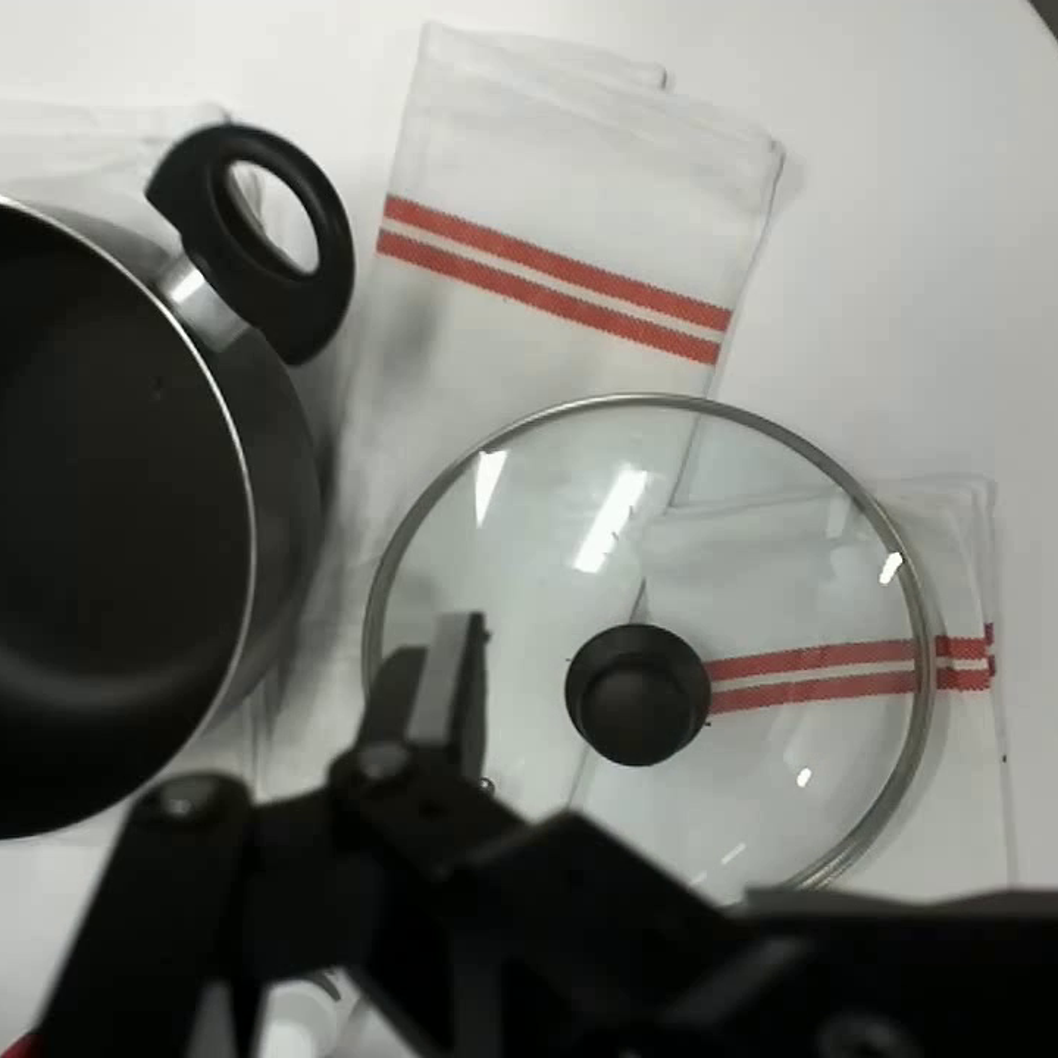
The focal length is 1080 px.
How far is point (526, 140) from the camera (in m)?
0.453
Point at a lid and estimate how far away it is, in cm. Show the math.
Location: (679, 563)
Edge pixels: (408, 515), (925, 738)
Span in pixels = √((925 − 408)² + (738 − 515)²) = 563 px
Actual span ≈ 24.7 cm
Distance from the camera = focal length × actual span / span in pixels = 1080 × 24.7 / 563 = 47.4 cm
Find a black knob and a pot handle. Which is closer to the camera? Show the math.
Black knob: pixel (639, 678), depth ≈ 43.0 cm
Pot handle: pixel (287, 299), depth ≈ 36.7 cm
Comparison: 36.7 < 43.0
Closer to the camera: pot handle
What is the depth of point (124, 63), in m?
0.467
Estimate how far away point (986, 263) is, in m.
0.442
